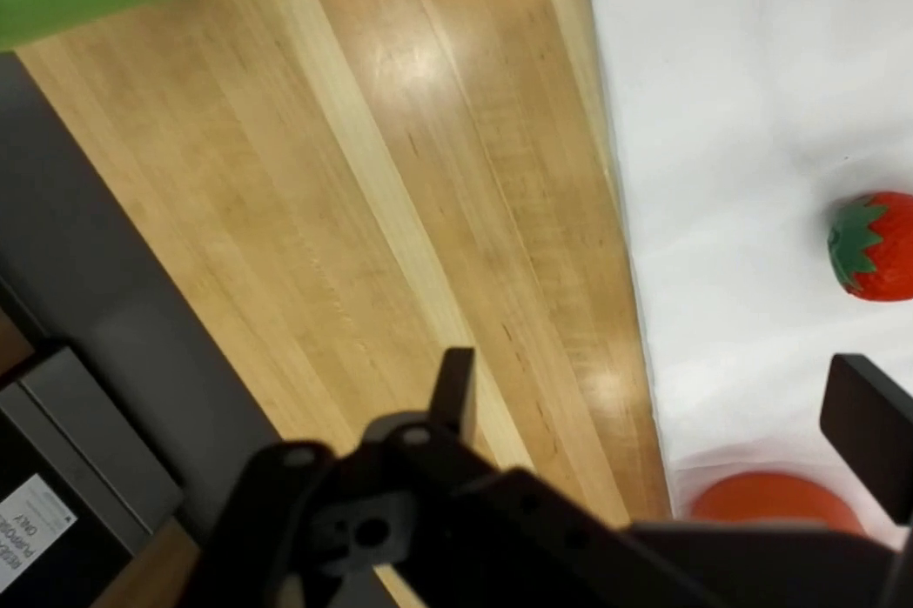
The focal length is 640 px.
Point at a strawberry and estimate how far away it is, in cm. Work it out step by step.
Pixel: (900, 247)
Endpoints: (883, 191), (910, 298)
Size in pixels = √((910 - 883)² + (298 - 191)²) = 110 px
True size ≈ 4.4 cm
Depth = focal length × true size / size in pixels = 640 × 4.4 / 110 = 25.6 cm
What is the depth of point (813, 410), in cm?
34.1
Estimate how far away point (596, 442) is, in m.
0.406
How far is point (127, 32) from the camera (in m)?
0.332
